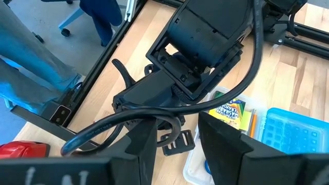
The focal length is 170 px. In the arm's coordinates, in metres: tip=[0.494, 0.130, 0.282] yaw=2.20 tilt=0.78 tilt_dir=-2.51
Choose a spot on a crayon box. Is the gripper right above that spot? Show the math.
Crayon box: pixel (229, 111)
Spot straight below the gripper: (168, 152)
Gap right in the image ≈ 0.136 m
Gap up in the image ≈ 0.083 m
Image right, in the arm's axes = (cos(yaw), sin(yaw)) = (cos(2.20), sin(2.20)) = (-0.589, 0.808)
Image up, in the arm's axes = (-sin(yaw), cos(yaw)) = (-0.808, -0.589)
Move = gap right × image right + gap up × image up = 0.136 × (-0.589, 0.808) + 0.083 × (-0.808, -0.589) = (-0.147, 0.061) m
New position = tip + move = (0.494, 0.130) + (-0.147, 0.061) = (0.347, 0.191) m
Distance to move = √((-0.147)² + 0.061²) = 0.159 m
Lined up (within 0.02 m)? 0.159 ≥ 0.02, so no
